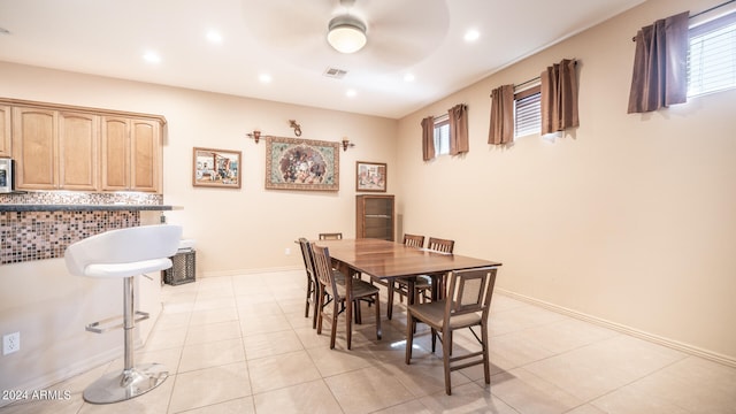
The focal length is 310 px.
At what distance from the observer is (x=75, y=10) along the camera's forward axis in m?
2.94

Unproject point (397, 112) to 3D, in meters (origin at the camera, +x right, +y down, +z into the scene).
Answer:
(0.59, -1.90, 6.17)

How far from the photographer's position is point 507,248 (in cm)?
411

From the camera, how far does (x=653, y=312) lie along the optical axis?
271 centimetres

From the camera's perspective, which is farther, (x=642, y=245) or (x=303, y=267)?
(x=303, y=267)

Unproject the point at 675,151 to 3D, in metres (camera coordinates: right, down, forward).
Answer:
(2.59, -0.47, 2.59)

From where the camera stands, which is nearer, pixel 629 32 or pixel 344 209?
pixel 629 32

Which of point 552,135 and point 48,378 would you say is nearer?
point 48,378

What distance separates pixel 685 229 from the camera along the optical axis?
254cm

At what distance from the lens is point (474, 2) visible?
281 centimetres

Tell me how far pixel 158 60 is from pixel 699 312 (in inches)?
244

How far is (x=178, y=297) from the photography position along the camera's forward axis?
3.96 metres

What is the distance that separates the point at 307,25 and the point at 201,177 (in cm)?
327

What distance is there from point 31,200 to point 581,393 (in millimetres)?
6153

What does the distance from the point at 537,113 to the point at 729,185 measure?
188cm

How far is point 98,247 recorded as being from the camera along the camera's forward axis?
1.74 m

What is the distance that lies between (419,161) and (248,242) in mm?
3465

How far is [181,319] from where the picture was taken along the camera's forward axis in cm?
320

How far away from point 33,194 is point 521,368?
19.3ft

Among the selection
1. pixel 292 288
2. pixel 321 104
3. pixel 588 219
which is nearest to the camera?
pixel 588 219

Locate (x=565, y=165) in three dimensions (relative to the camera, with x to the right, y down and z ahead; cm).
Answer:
(219, -47, 342)

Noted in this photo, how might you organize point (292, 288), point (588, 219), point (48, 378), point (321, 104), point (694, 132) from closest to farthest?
point (48, 378) → point (694, 132) → point (588, 219) → point (292, 288) → point (321, 104)

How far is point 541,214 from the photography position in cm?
369
